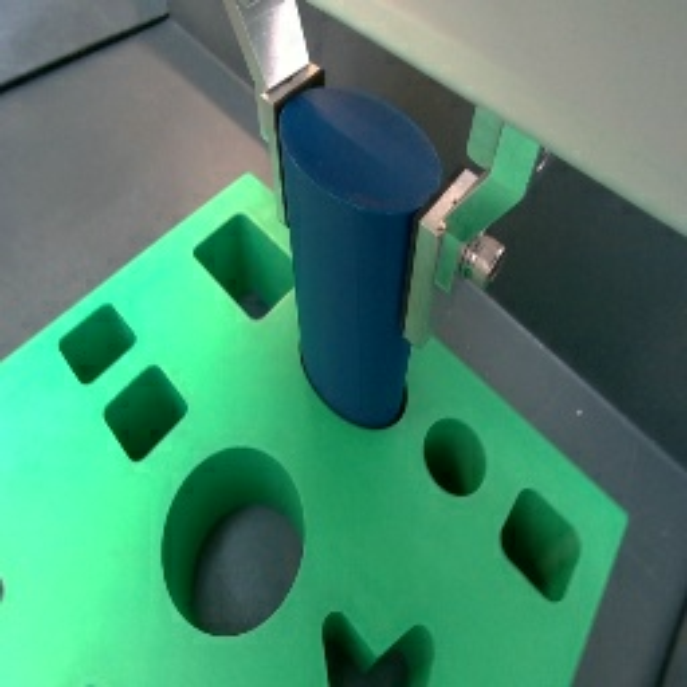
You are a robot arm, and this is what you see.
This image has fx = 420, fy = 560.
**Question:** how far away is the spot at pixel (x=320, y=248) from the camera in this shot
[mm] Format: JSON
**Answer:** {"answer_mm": 127}

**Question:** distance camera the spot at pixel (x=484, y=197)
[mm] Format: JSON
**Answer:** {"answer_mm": 105}

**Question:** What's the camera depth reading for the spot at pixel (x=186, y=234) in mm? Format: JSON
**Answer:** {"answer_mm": 224}

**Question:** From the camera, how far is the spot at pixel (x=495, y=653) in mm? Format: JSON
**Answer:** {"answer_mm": 142}

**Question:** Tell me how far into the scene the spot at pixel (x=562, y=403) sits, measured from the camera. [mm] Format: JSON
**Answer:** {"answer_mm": 247}

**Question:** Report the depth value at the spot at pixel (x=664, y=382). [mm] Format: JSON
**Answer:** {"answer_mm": 226}

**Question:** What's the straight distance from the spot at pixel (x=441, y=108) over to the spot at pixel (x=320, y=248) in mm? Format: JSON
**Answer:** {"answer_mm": 171}

